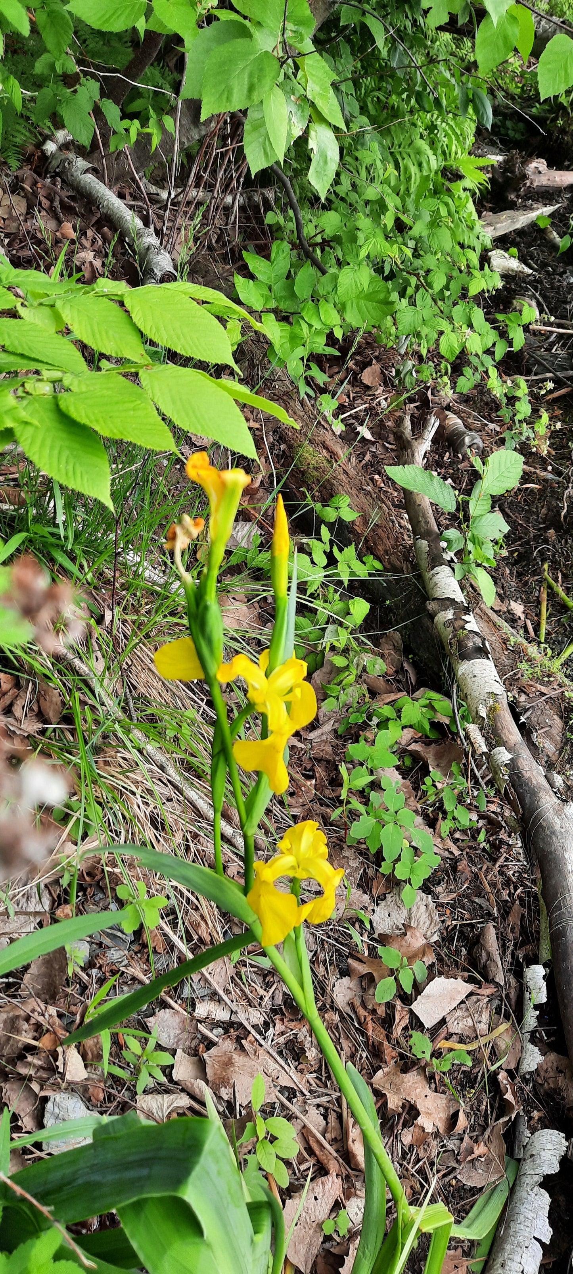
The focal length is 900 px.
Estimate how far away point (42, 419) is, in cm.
68.0
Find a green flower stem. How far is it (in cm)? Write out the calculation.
Pixel: (339, 1068)
Opposite edges: (275, 948), (408, 1221)
Size in the image = sqrt((408 - 275)^2 + (1221 - 948)^2) = 304 px
Actual size ≈ 21.7 cm
Depth = focal length * actual size / size in the image = 900 * 21.7 / 304 = 64.2 cm
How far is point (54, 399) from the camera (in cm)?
69.6
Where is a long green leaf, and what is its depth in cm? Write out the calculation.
Pixel: (156, 989)
Opposite edges: (64, 1042), (250, 933)
Size in the image = sqrt((250 - 64)^2 + (1042 - 933)^2) = 216 px
Actual size ≈ 15.3 cm
Depth = focal length * actual size / size in the image = 900 * 15.3 / 216 = 63.8 cm
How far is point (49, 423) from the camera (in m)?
0.68
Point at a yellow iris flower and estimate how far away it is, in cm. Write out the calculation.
Pixel: (299, 868)
Opposite edges: (266, 946), (317, 823)
Size in the image = sqrt((317 - 266)^2 + (946 - 823)^2) = 133 px
Actual size ≈ 8.9 cm
Depth = focal length * actual size / size in the image = 900 * 8.9 / 133 = 60.2 cm
